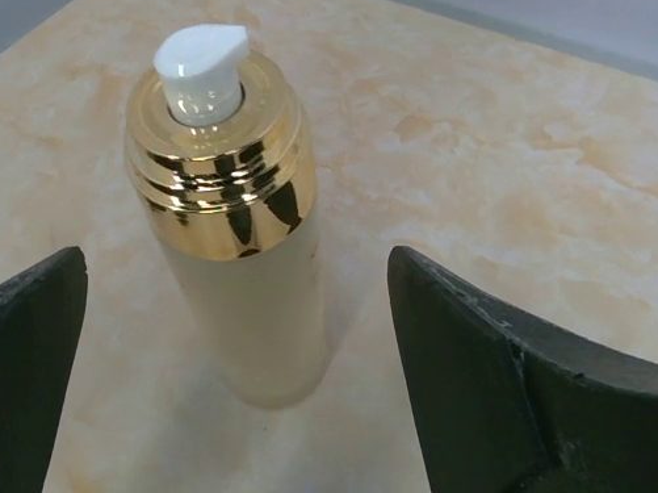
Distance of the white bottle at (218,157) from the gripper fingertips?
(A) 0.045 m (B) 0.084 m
(A) 0.045 m
